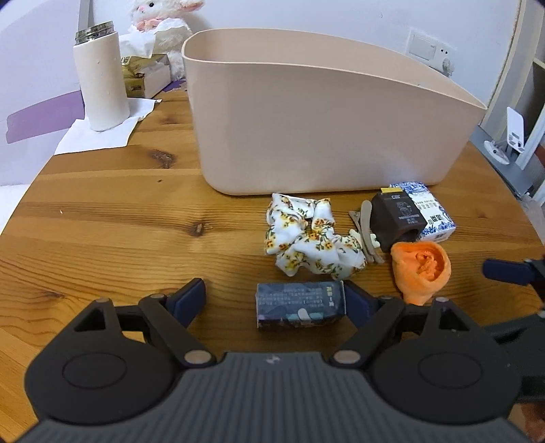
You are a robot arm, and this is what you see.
- Tell me the distance between pixel (x=252, y=323) and the tissue box near (x=146, y=75). Use cm.
- They're about 39.9 cm apart.
- between the floral scrunchie near (x=306, y=238) and the hair clip near (x=366, y=232) which is further from camera
- It would be the hair clip.
- Who's farther from the camera here, the beige plastic bin near (x=306, y=130) or the plush lamb near (x=164, y=20)?
- The plush lamb lies farther out.
- Distance from the dark blue box near (x=298, y=305) to the white bottle near (x=100, y=78) in cm?
- The distance is about 34.5 cm.
- For this photo, is the dark blue box near (x=298, y=305) or the wooden table near (x=118, y=221) closer to the camera?
- The dark blue box is closest.
- Please estimate how far the orange cloth near (x=421, y=269) lies from the beige plastic bin near (x=306, y=130). Use cm.
- I get 12.8 cm.
